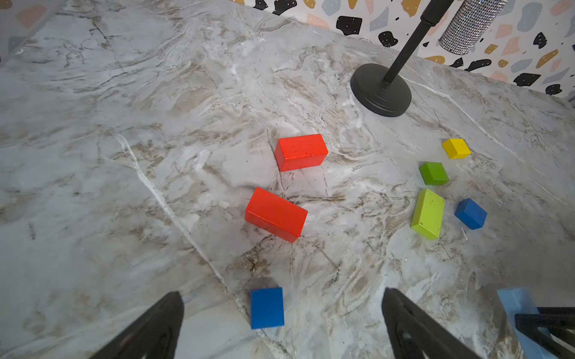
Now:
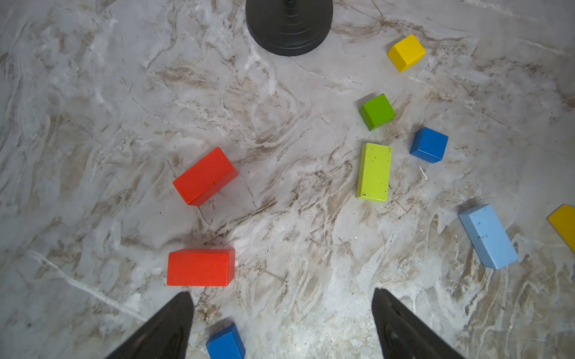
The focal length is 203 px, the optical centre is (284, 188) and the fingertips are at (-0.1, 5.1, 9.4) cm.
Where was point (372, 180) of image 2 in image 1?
[428, 216]
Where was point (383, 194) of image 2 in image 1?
[436, 231]
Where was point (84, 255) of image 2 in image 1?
[165, 161]
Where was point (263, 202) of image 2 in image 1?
[334, 194]
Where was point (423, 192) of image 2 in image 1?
[464, 249]
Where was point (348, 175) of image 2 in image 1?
[405, 207]
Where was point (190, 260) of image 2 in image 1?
[272, 201]
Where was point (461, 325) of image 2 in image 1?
out of view
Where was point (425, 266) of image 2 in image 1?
[464, 314]
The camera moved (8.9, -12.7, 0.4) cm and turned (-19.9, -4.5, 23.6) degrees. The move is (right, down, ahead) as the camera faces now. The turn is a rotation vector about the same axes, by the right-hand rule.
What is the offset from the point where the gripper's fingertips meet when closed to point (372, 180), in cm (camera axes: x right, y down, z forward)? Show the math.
Same point in image 1: (428, 216)
Lens distortion: small
Without the rotation = (428, 216) rotated by (19.9, 4.5, -23.6) degrees = (448, 73)
Shift in y = 73 - 180 = -107 px
Pixels from centre = 73 - 188 = -115 px
Depth = (focal length * move down - pixels from centre * move ahead) / shift = (203 * (-12.7) - (-115) * 0.4) / (-107) = (-2578.1 - (-46)) / (-107) = -2532.1 / (-107) = 23.7 cm
Right of the camera = (x - centre x) * depth / focal length = (372 - 284) * 23.7 / 203 = 10.3 cm
Down from the camera = (y - centre y) * depth / focal length = (180 - 188) * 23.7 / 203 = -0.9 cm
From the fingertips = (right, down, depth) - fingertips = (10.3, -0.9, 23.7) - (-0.1, 5.1, 9.4) = (10.4, -6.0, 14.3) cm
If I closed now, would that point be between the fingertips? no
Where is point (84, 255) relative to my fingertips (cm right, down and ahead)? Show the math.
Same point in image 1: (165, 161)
Lens distortion: small
Without the rotation = (165, 161) rotated by (19.9, 4.5, -23.6) degrees = (163, 139)
Shift in y = 139 - 255 = -116 px
Pixels from centre = 139 - 188 = -49 px
Depth = (focal length * move down - pixels from centre * move ahead) / shift = (203 * (-12.7) - (-49) * 0.4) / (-116) = (-2578.1 - (-19.6)) / (-116) = -2558.5 / (-116) = 22.1 cm
Right of the camera ~ -21.8 cm
Down from the camera ~ 6.8 cm
From the fingertips = (right, down, depth) - fingertips = (-21.8, 6.8, 22.1) - (-0.1, 5.1, 9.4) = (-21.7, 1.7, 12.7) cm
If I closed now, would that point be between the fingertips? no
